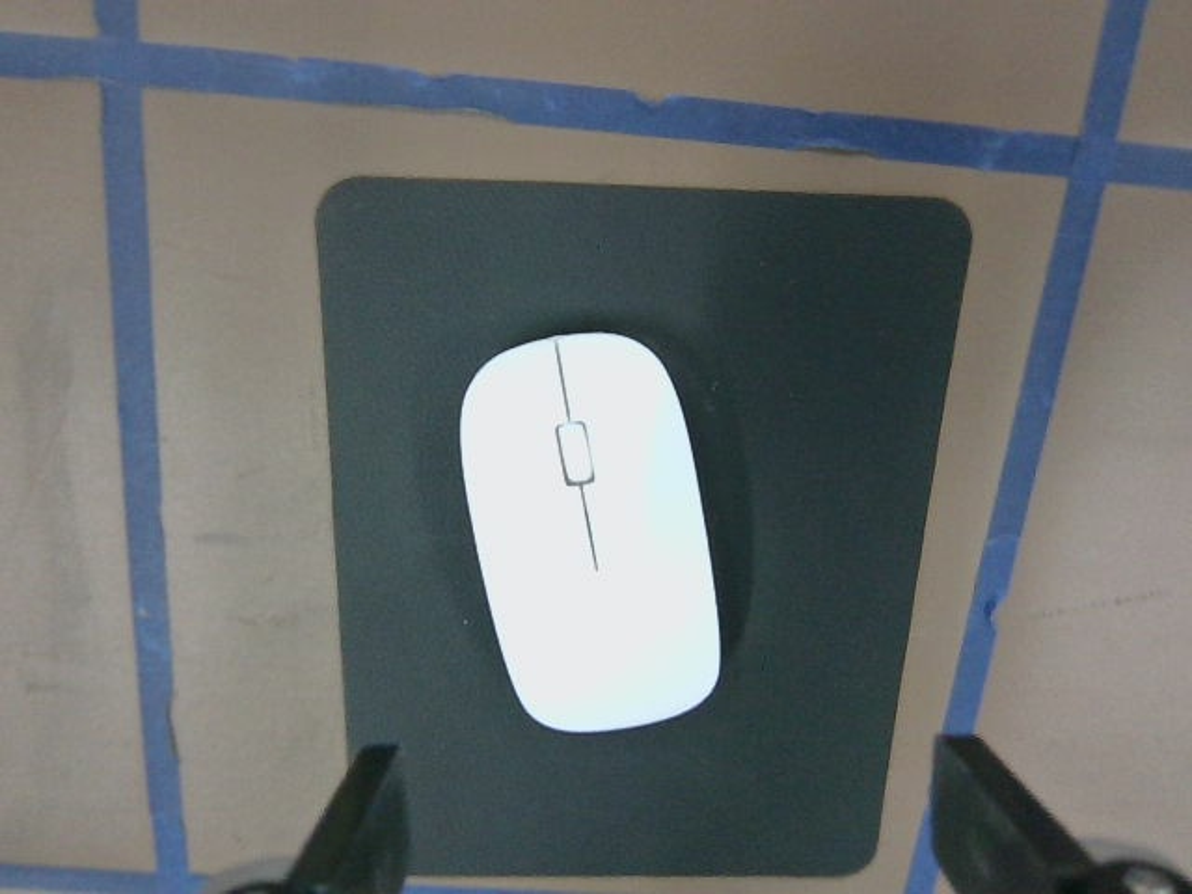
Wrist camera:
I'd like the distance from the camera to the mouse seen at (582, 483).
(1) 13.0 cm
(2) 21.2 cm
(2) 21.2 cm
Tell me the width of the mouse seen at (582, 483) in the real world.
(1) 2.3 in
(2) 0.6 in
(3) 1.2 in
(1) 2.3 in
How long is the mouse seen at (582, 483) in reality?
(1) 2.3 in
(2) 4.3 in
(2) 4.3 in
